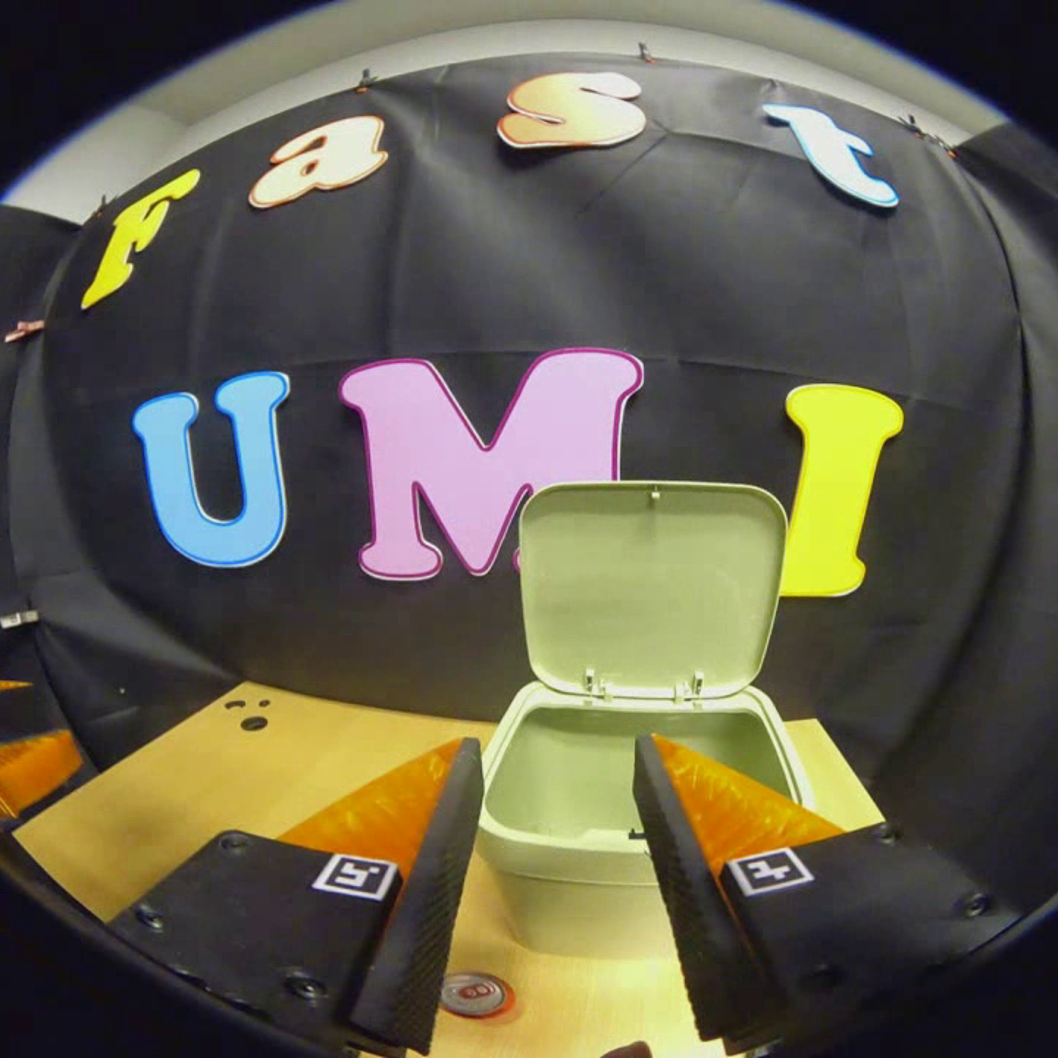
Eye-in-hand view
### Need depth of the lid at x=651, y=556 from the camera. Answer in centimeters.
The depth is 32.7 cm.

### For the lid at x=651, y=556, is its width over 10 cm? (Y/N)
Y

